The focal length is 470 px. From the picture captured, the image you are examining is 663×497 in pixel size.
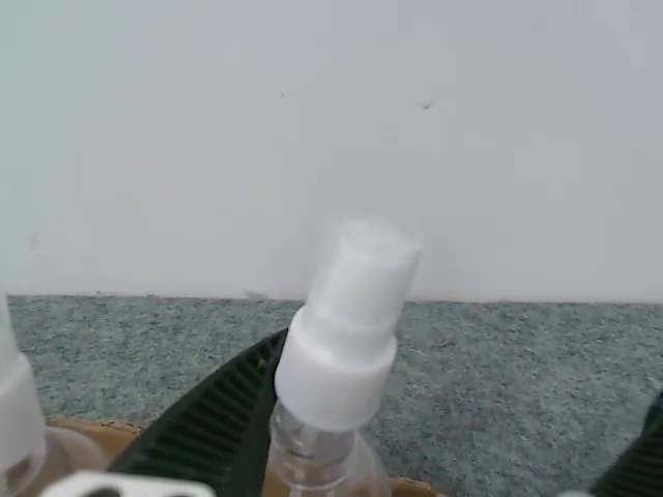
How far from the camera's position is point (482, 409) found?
246mm

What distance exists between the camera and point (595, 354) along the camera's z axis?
27.9 centimetres

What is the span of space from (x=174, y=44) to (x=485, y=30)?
0.160 metres

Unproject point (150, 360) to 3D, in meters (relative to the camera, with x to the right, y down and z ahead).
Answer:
(-0.111, 0.065, 0.274)

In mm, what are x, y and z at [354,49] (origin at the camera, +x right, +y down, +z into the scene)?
(7, -104, 243)

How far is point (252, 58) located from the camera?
24.6 centimetres

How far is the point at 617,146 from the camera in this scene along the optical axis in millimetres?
266

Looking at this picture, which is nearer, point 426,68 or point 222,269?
point 426,68

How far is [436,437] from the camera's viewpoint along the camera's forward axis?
231 mm

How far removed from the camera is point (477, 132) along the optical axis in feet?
0.865

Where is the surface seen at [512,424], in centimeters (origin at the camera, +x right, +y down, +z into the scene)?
(8.7, 8.9, 23.9)

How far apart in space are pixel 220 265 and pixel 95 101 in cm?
12.0

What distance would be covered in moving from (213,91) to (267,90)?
30 millimetres

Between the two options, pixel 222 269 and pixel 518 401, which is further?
pixel 222 269

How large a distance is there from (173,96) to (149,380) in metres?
0.158

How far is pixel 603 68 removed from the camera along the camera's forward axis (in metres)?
0.244

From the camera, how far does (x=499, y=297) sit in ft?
1.049

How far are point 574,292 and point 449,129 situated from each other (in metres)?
0.146

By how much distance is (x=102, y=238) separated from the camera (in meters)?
0.306

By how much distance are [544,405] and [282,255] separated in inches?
6.97
